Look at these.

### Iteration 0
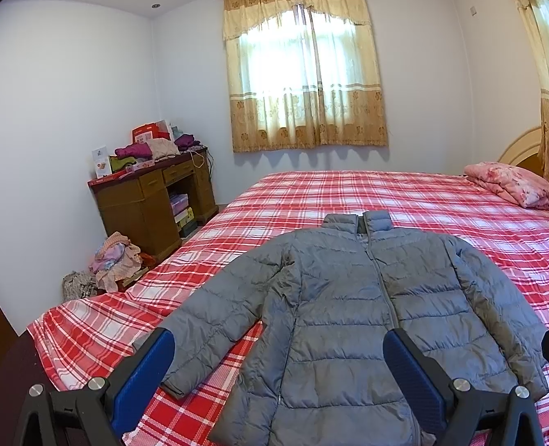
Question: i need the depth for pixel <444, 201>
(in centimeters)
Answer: 94.2cm

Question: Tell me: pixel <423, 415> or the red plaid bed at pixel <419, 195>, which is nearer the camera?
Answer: Pixel <423, 415>


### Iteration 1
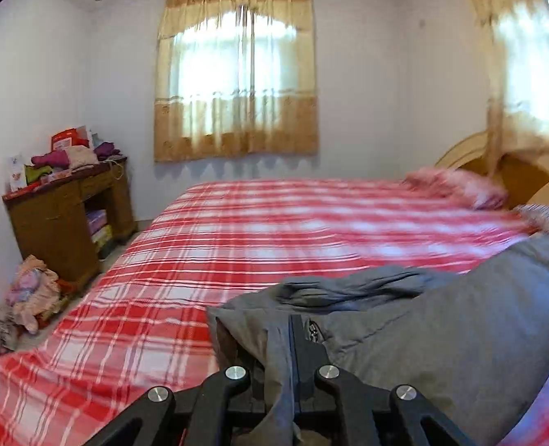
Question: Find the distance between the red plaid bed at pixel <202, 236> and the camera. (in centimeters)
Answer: 71.9cm

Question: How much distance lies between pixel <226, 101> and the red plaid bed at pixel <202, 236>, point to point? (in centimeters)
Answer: 178.6cm

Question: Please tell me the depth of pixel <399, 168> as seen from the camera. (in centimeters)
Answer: 245.1cm

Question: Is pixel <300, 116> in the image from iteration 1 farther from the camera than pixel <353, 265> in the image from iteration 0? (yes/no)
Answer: Yes

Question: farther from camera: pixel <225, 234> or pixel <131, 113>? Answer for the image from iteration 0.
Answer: Pixel <131, 113>

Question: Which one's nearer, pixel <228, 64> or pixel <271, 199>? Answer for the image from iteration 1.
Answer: Pixel <271, 199>

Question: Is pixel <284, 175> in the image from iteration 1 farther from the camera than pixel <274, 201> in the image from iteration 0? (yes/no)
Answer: Yes

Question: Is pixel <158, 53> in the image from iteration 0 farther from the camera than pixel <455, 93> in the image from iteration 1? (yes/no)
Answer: Yes

